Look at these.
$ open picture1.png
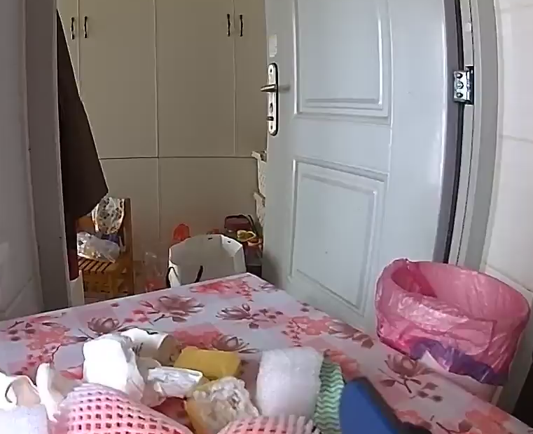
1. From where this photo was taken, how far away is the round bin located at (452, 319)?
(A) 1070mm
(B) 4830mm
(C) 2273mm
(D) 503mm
D
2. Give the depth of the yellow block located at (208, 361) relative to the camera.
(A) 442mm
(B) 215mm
A
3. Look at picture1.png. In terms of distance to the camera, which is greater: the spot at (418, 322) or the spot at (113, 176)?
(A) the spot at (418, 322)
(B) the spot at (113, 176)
B
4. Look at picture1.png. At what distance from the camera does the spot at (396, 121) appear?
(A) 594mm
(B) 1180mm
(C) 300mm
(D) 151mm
B
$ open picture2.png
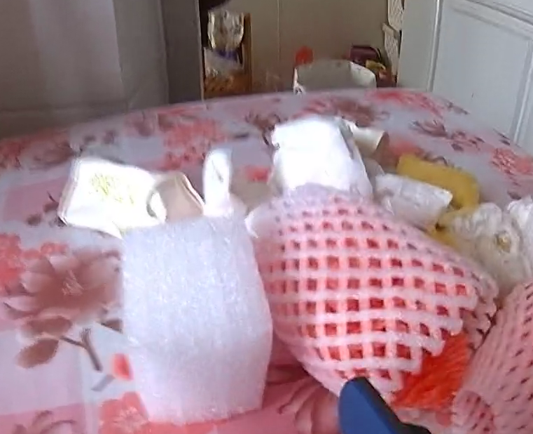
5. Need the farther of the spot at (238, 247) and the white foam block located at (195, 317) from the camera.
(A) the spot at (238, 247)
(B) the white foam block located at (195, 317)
A
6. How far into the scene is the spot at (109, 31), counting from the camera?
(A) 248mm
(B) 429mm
B
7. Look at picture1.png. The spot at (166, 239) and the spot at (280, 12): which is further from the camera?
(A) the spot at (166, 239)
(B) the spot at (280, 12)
A
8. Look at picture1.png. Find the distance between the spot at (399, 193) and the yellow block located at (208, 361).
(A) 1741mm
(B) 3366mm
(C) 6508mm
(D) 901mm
D
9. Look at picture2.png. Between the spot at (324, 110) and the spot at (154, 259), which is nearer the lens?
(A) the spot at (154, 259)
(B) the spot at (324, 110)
A
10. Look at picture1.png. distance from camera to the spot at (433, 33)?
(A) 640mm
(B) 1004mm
B
